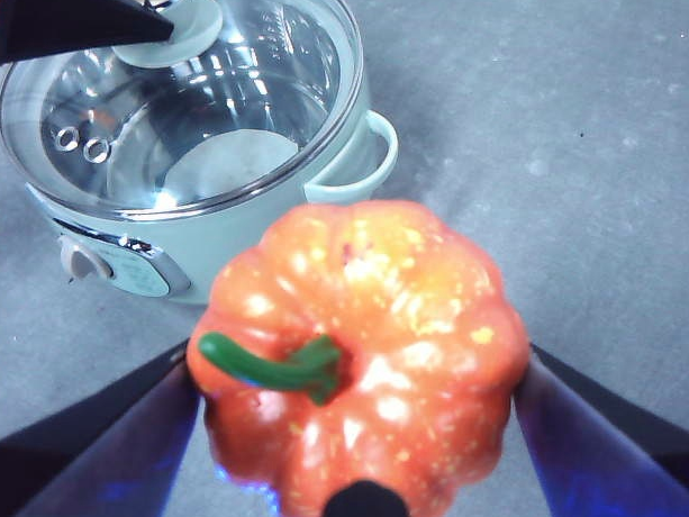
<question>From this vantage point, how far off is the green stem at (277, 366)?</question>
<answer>0.093 metres.</answer>
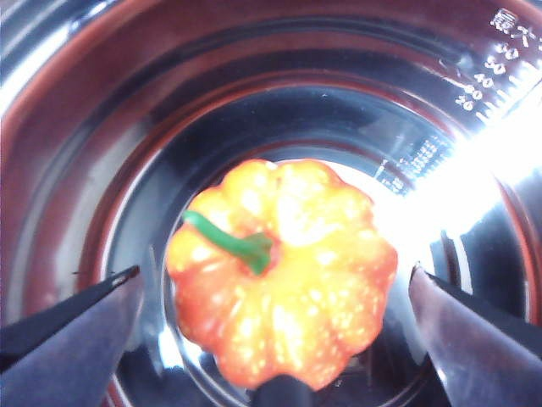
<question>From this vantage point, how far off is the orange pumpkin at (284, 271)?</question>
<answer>0.113 metres.</answer>
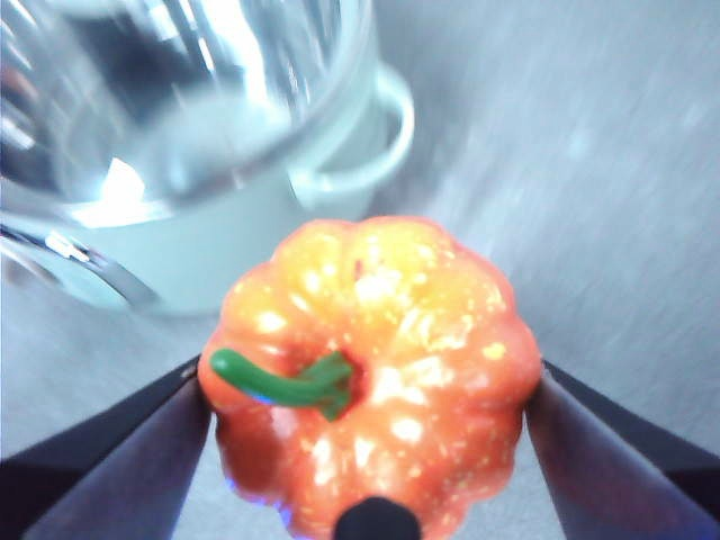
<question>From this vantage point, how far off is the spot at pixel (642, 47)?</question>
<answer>0.412 metres.</answer>
